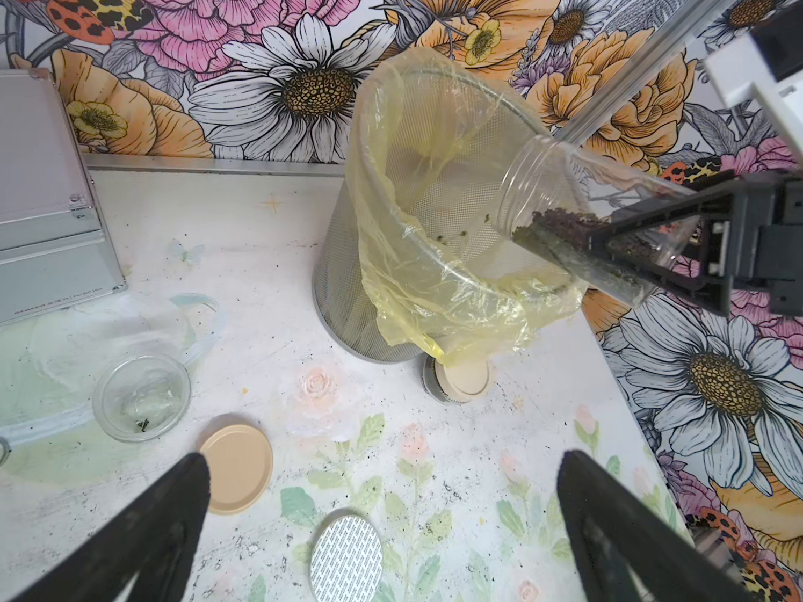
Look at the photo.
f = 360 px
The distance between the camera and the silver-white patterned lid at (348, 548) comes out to 15.5 inches.
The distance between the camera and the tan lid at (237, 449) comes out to 15.3 inches.
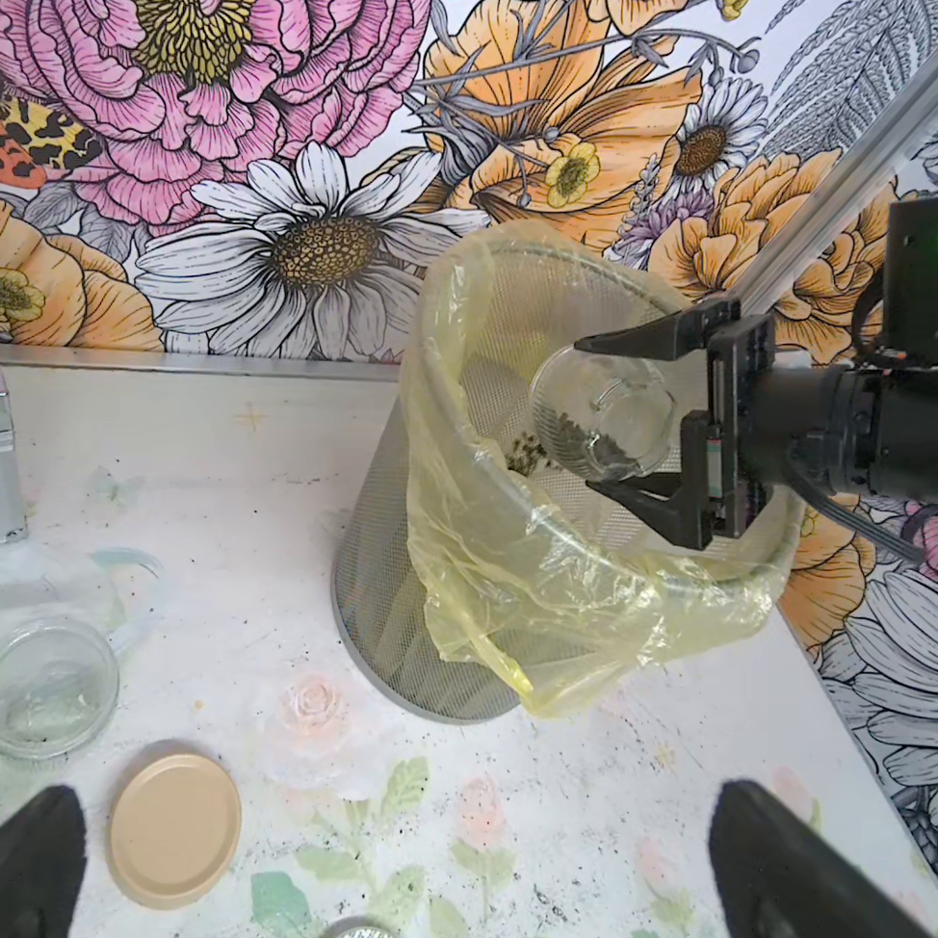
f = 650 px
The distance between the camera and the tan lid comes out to 16.2 inches.
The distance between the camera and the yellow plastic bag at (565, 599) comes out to 12.7 inches.
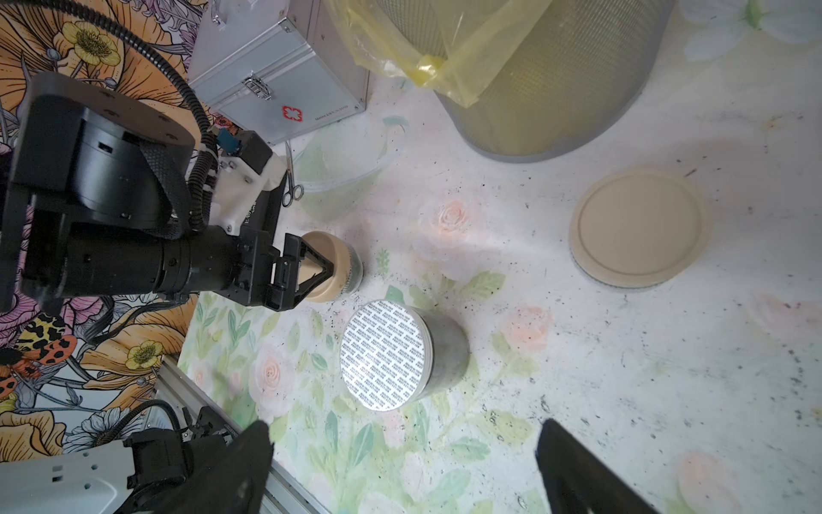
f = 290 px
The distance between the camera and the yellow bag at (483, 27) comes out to 6.4 inches.
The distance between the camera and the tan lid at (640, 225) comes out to 8.2 inches.
